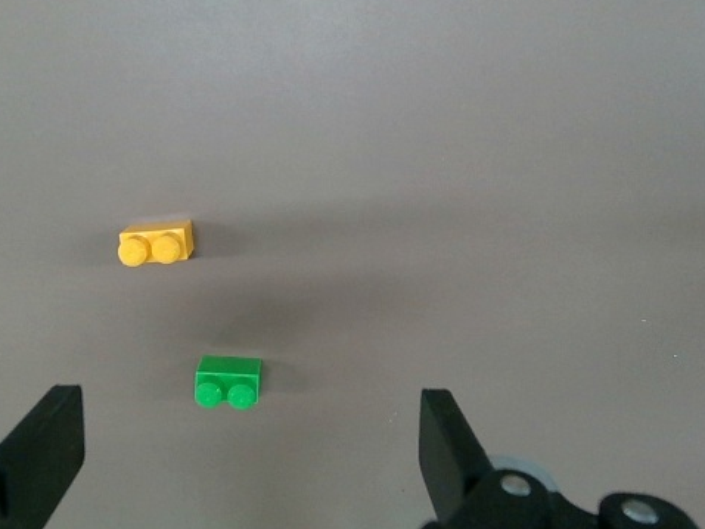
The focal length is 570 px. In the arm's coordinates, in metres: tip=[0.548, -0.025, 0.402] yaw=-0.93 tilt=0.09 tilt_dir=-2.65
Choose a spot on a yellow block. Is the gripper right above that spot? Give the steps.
Yellow block: at (165, 243)
Going straight down, the gripper lands at: (286, 173)
Gap right in the picture ≈ -0.112 m
Gap up in the picture ≈ -0.057 m
Picture right, in the arm's axes = (cos(yaw), sin(yaw)) = (cos(-0.93), sin(-0.93)) = (0.598, -0.802)
Picture up, in the arm's axes = (-sin(yaw), cos(yaw)) = (0.802, 0.598)
Move = gap right × picture right + gap up × picture up = -0.112 × (0.598, -0.802) + (-0.057) × (0.802, 0.598) = (-0.113, 0.056) m
Goal = tip + move = (0.548, -0.025) + (-0.113, 0.056) = (0.435, 0.031) m
Length of the move = √((-0.113)² + 0.056²) = 0.126 m
Lined up (within 0.02 m)? 0.126 ≥ 0.02, so no
